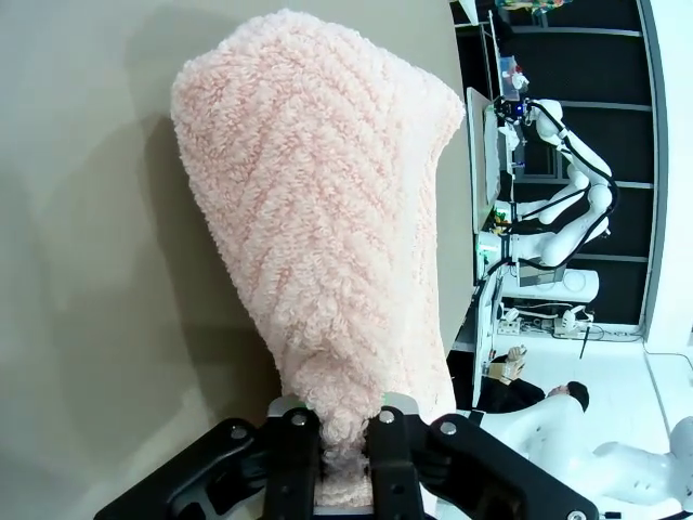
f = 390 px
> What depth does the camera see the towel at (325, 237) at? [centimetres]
10.2
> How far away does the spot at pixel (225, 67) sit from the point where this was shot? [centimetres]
8.8
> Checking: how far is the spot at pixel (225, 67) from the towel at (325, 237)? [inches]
2.0
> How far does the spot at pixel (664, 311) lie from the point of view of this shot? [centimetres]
333.7
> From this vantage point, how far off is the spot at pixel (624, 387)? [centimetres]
315.2
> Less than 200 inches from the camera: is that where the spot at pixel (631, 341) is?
Yep
